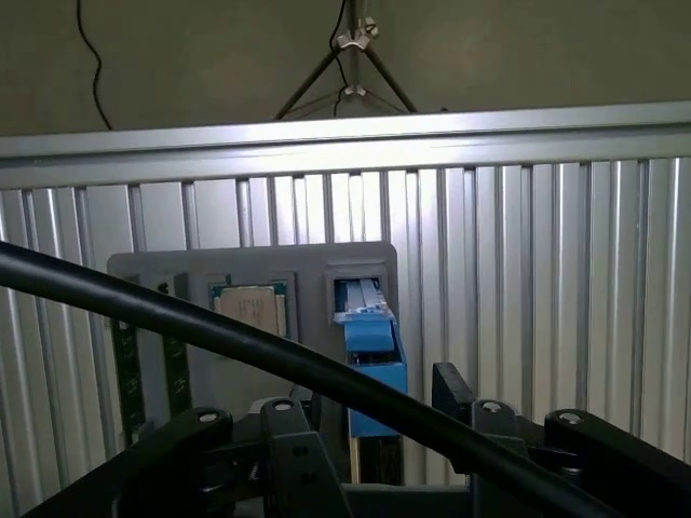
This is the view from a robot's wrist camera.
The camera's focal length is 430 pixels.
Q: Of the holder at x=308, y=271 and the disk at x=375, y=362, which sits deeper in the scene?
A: holder
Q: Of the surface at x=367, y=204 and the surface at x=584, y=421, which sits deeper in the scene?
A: surface at x=367, y=204
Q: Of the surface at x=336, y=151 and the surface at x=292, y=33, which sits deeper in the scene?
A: surface at x=292, y=33
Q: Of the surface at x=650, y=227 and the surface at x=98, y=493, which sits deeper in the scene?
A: surface at x=650, y=227
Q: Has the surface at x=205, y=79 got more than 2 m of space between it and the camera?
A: no
